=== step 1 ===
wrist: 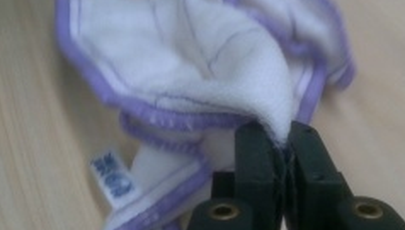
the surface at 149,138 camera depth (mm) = 145
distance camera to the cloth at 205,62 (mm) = 140
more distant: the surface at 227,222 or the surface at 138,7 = surface at 138,7
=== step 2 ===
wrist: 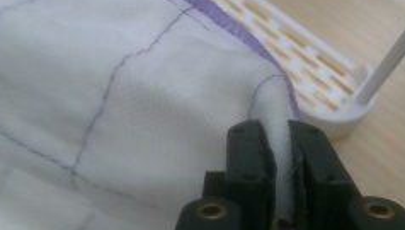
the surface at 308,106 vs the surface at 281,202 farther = surface at 308,106
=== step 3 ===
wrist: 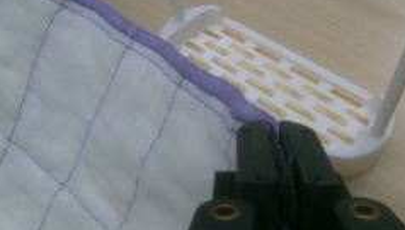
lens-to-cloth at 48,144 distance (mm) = 202
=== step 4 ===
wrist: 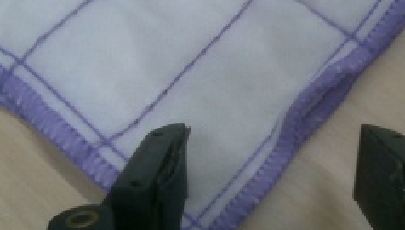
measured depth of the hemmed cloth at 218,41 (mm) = 136
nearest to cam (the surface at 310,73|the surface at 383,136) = surface at 383,136
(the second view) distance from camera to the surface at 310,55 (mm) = 236
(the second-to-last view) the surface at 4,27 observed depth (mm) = 200
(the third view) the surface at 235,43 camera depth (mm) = 269
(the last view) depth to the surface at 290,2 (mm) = 142
